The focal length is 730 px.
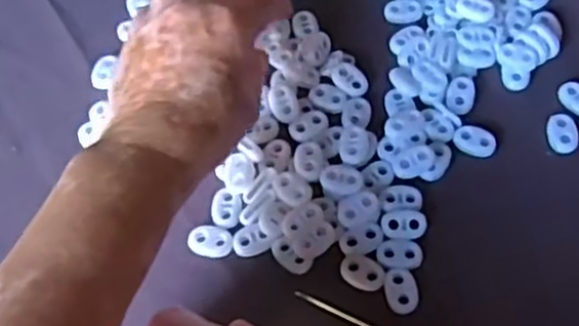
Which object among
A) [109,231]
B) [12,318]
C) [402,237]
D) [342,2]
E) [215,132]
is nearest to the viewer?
[12,318]

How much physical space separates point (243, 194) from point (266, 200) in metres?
0.013

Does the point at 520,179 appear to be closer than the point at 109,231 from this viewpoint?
No

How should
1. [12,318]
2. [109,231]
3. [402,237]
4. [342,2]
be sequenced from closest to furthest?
[12,318] → [109,231] → [402,237] → [342,2]

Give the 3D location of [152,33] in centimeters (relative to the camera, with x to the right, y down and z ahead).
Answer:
(-6.3, -5.9, 33.5)

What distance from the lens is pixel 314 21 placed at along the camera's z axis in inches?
17.05

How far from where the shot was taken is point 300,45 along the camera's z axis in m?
0.421

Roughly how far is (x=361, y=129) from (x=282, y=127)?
1.74 inches

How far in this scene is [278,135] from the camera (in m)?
0.400

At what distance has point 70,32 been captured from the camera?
455mm

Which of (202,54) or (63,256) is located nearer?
(63,256)

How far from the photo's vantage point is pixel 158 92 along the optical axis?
1.039ft

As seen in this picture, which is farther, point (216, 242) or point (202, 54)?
point (216, 242)

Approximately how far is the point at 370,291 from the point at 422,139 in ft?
0.294

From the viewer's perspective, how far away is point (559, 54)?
40.5 cm

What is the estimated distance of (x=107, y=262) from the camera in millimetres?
264

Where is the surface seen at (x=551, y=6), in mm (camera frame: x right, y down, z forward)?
(154, -92, 424)

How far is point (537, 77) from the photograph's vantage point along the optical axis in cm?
40.3

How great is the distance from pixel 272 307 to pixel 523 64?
0.192 m

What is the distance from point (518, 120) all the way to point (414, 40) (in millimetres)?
75

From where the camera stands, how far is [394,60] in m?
0.413

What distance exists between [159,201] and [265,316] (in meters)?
0.094

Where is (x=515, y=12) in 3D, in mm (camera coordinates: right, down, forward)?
(133, -88, 423)
